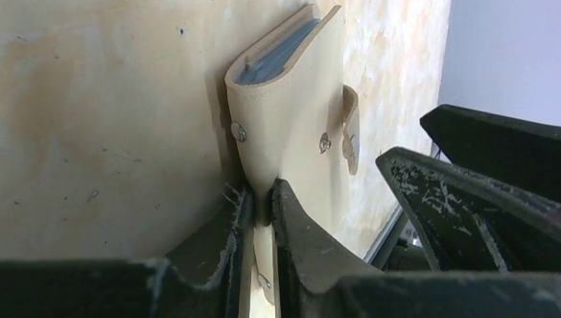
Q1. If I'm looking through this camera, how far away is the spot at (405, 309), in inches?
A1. 1.4 in

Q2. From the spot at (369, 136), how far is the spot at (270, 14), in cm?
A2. 16.7 cm

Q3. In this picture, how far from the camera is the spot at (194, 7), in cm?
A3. 11.1 cm

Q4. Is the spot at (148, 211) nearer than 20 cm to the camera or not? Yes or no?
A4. yes

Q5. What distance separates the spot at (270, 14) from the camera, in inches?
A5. 5.8 in

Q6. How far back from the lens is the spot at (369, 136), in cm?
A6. 29.7 cm

